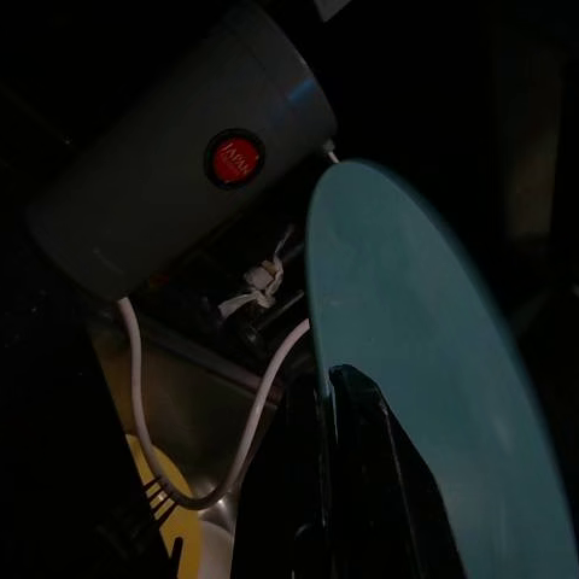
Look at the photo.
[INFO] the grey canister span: 0.235 meters.
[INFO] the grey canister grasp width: 0.111 meters.
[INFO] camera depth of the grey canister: 0.355 meters.
